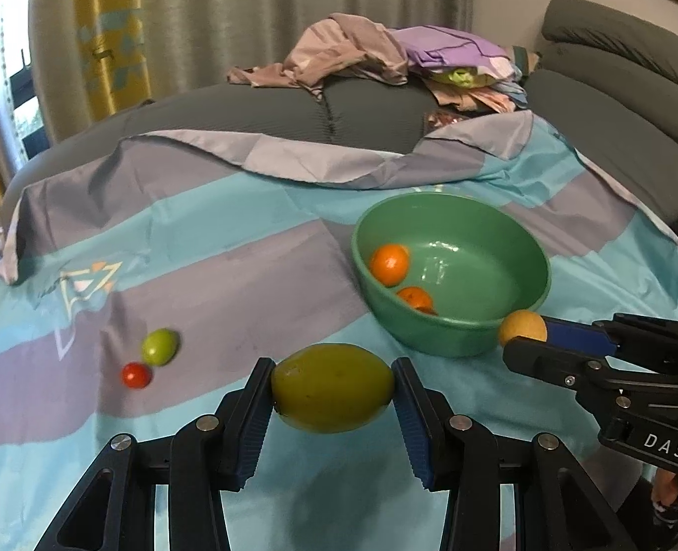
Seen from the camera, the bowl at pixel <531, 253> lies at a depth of eleven inches.
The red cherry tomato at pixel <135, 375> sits nine inches from the camera.
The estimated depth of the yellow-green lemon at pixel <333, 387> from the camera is four inches.
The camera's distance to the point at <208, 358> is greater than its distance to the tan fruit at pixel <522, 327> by six inches.
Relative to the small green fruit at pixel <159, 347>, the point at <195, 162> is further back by nine inches.
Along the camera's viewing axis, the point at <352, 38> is twenty inches out.
